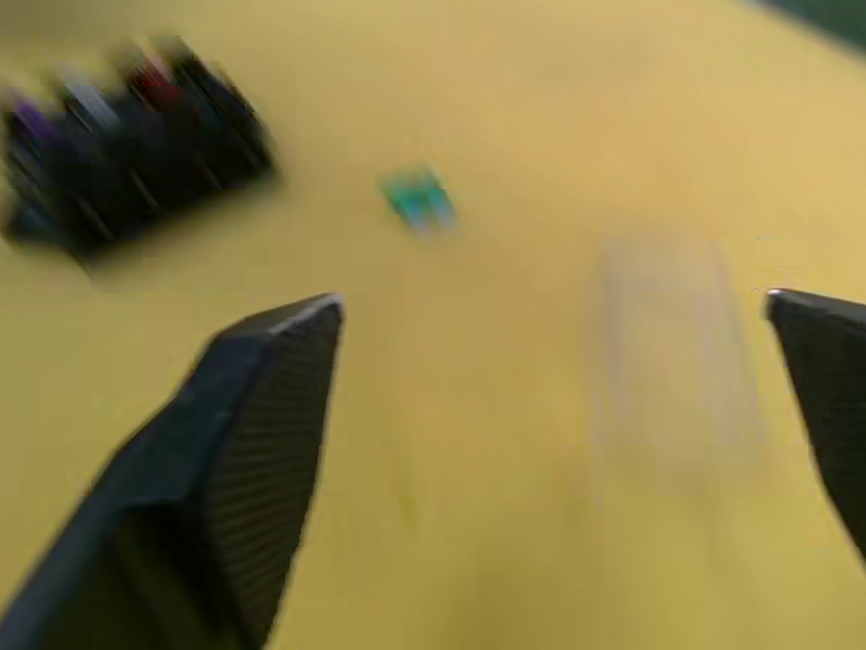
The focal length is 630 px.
comparing the green fuse and the box at pixel column 132, row 140, the one that's actually smaller is the green fuse.
For horizontal centring in the image, the box at pixel column 132, row 140 has to move to the right.
Which way the box at pixel column 132, row 140 moves to reach the green fuse, left or right in the image: right.
